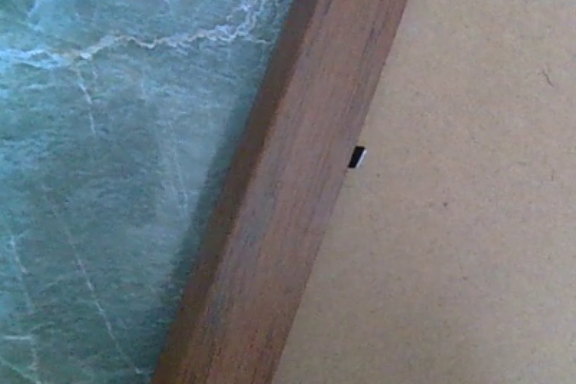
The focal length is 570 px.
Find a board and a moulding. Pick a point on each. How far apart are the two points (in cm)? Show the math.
Board: pixel (560, 227), depth ≈ 14.0 cm
Moulding: pixel (281, 227), depth ≈ 9.8 cm
Gap across the image ≈ 6.3 cm
Depth gap = 14.0 - 9.8 = 4.2 cm
Distance = √(gap across the image² + depth gap²) = √(6.3² + 4.2²) = 7.6 cm
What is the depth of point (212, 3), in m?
0.096
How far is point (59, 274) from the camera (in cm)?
8.9
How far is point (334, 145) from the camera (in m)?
0.103
